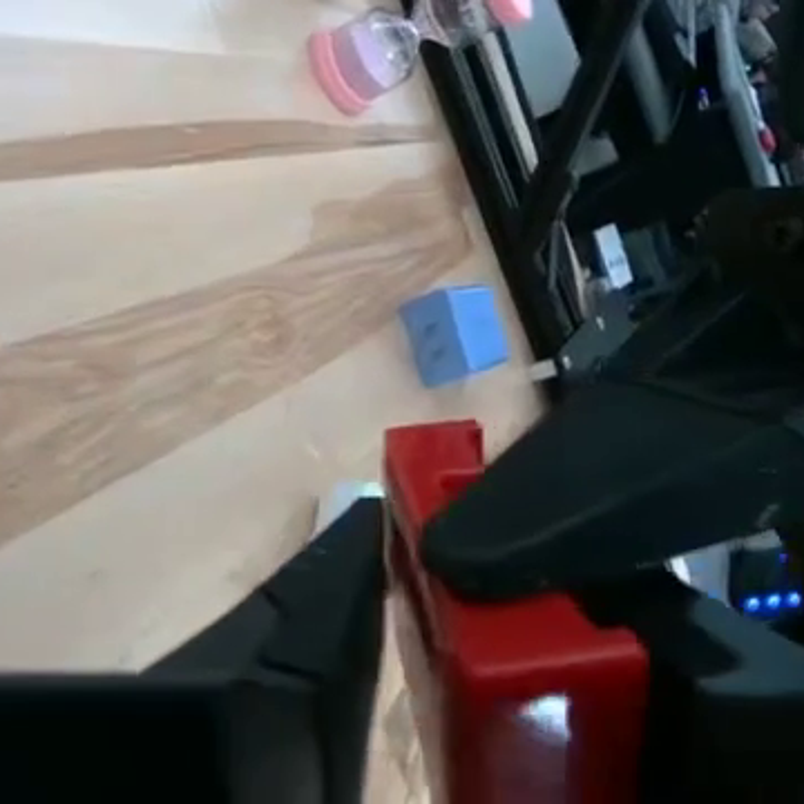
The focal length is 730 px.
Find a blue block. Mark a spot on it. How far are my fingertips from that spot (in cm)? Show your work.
Where the fingertips would meet: pixel (457, 527), depth ≈ 10.9 cm
Blue block: pixel (447, 316), depth ≈ 35.8 cm
Forward = object depth − fingertip depth = 35.8 − 10.9 = 24.9 cm
Right of the fingertips ≈ 2.0 cm
Down from the fingertips ≈ -6.2 cm
Total distance = √(forward² + right² + down²) = √(24.9² + 2.0² + (-6.2)²) = 25.7 cm
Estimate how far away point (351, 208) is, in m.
0.354
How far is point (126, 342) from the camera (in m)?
0.225
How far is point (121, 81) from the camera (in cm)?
24.9
